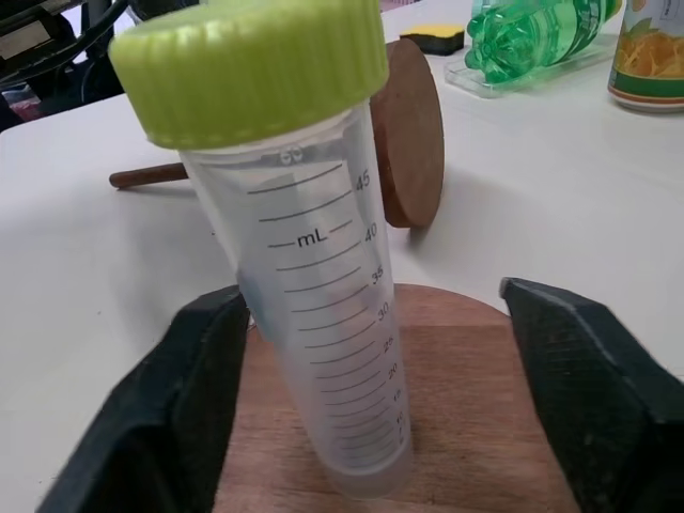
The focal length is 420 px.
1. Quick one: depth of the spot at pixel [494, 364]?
13.4 centimetres.
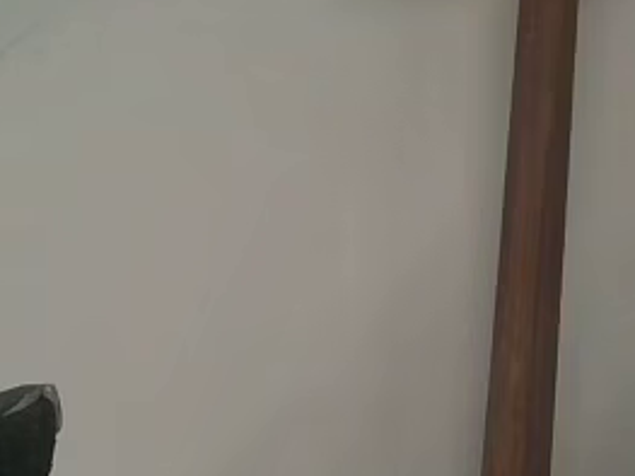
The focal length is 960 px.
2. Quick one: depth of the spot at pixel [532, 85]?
19.0 centimetres.
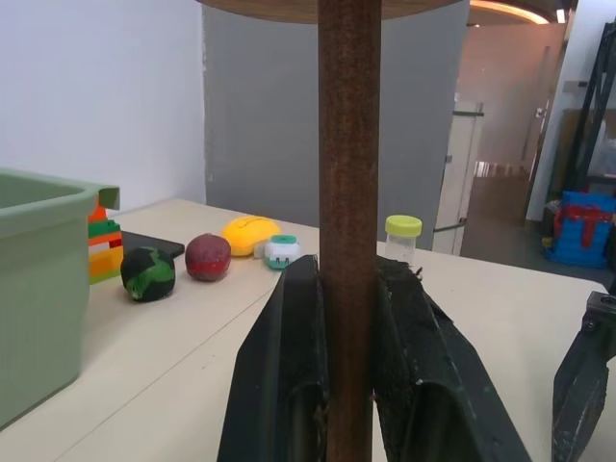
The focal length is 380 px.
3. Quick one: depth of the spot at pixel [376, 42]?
7.1 centimetres.
